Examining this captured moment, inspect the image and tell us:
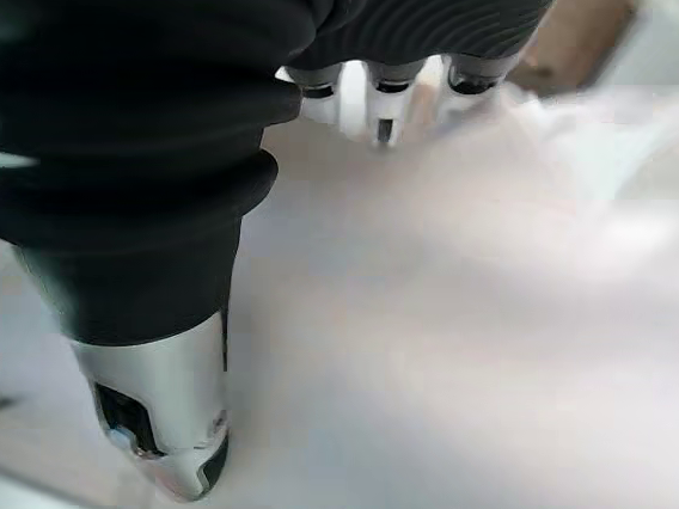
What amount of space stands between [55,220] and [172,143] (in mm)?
24

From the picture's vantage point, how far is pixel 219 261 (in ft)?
0.287

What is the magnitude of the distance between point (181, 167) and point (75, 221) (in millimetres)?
20

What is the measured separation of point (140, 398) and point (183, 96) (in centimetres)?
8.8

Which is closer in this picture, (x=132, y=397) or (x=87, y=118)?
(x=87, y=118)

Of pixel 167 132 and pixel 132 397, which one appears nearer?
pixel 167 132

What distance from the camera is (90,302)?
7.8 centimetres

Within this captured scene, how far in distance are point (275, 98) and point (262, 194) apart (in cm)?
1.9

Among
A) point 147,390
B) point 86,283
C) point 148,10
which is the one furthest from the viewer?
point 147,390

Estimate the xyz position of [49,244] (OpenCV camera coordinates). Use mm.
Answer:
(-50, -2, 64)

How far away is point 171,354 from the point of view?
0.106 meters

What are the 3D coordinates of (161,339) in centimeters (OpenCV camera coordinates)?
(-4.9, 2.4, 10.1)

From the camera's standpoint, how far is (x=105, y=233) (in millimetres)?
65

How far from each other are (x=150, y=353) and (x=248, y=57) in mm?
80

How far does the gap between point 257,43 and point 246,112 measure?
11mm

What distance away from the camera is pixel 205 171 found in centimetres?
7.1

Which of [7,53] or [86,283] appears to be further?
[86,283]

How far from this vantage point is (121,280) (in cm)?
7.7

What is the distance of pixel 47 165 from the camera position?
0.059 meters

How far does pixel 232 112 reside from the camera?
0.064 meters

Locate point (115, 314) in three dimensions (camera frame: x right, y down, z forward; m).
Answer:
(-0.050, 0.014, 0.082)

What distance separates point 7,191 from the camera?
62mm

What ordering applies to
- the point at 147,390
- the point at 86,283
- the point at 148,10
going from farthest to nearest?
the point at 147,390, the point at 86,283, the point at 148,10
